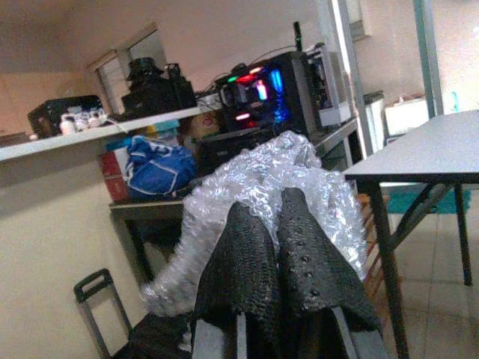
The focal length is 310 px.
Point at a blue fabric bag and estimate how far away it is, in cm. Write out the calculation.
Position in the image: (160, 168)
Edge pixels: (126, 167), (195, 167)
Size in pixels = 195 − 126 = 69 px
Actual size ≈ 25.5 cm
Distance = focal length × actual size ÷ size in pixels = 310 × 25.5 ÷ 69 = 114.6 cm
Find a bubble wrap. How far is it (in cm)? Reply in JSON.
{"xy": [253, 179], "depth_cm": 10.9}
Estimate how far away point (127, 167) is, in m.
1.131
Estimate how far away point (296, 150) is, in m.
0.127
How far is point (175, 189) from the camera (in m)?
1.079
